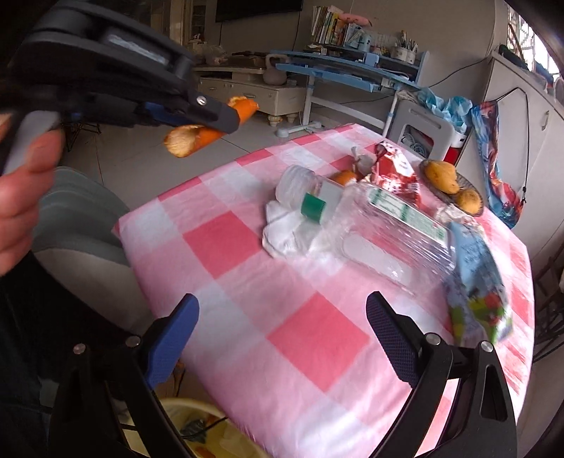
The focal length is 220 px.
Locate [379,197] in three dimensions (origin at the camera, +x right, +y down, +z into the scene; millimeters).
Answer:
(74, -30, 153)

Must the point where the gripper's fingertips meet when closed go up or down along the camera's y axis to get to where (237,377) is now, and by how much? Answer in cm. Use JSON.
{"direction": "down", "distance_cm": 5.0}

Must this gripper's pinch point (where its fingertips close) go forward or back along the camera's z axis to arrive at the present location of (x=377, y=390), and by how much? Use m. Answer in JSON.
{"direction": "back", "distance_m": 0.020}

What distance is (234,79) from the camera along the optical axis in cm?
139.2

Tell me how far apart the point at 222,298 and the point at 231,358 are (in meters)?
0.044

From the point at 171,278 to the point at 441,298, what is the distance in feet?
0.784

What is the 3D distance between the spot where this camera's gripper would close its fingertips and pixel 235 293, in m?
0.040

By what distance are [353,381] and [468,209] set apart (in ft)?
1.002

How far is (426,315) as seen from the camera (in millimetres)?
149

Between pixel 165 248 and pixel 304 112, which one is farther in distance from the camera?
pixel 304 112

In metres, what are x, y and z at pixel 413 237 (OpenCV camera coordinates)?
(0.092, 0.001, 0.133)

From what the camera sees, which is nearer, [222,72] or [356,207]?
[356,207]

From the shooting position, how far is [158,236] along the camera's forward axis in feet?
0.565

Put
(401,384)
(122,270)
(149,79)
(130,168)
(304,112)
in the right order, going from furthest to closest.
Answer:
(304,112) > (130,168) > (122,270) > (401,384) > (149,79)

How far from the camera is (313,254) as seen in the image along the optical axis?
0.181m

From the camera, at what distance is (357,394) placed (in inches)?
4.22

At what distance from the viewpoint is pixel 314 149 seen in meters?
0.309

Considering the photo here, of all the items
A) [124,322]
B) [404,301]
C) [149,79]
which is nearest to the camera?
[149,79]

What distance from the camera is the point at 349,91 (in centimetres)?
117.1

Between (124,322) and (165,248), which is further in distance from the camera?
(124,322)

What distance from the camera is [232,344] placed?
125mm

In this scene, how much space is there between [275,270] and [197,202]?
0.359 ft

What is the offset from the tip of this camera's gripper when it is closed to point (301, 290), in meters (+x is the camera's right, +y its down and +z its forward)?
(0.013, 0.003, 0.029)

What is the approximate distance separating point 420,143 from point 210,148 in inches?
46.17

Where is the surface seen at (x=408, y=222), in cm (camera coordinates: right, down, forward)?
(9.3, -1.1, 14.0)

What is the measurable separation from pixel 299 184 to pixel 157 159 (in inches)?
48.29

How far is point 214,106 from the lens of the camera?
0.104 meters
